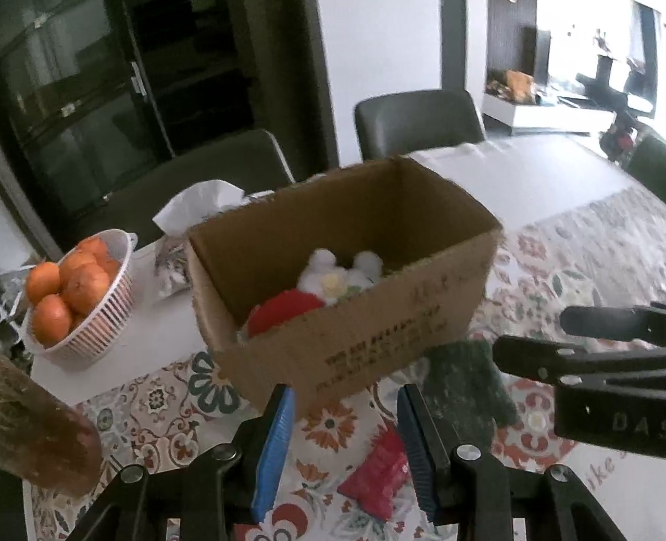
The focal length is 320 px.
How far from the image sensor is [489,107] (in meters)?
2.30

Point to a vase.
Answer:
(1,401)

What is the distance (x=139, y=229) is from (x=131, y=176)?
3.174 ft

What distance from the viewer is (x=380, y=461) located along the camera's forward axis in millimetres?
231

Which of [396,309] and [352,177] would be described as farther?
[352,177]

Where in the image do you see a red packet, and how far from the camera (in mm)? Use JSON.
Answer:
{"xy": [378, 471], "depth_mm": 223}

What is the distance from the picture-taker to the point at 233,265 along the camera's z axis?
31.3 cm

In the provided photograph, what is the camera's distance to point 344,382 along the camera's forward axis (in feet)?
0.89

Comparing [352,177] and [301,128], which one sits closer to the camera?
[352,177]

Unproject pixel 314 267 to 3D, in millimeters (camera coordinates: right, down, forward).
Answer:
(-18, -3, 311)

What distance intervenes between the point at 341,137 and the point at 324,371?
138.7cm

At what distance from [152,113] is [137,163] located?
0.24 m

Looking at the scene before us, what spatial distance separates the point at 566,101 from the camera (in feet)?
7.45

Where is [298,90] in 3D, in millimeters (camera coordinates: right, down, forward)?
(-177, -900, 1406)

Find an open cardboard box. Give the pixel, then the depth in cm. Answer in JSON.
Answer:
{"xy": [381, 333], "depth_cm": 23.8}

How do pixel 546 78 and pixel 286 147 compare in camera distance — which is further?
pixel 546 78

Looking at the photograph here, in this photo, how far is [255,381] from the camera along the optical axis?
0.21 metres

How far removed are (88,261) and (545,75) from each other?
3627 mm

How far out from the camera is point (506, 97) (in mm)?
2100

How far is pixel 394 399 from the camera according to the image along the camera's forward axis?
29.1 centimetres

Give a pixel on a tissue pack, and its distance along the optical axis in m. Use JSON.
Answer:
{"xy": [172, 268], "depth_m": 0.410}

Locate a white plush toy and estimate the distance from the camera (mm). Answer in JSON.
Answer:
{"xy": [334, 278], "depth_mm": 309}
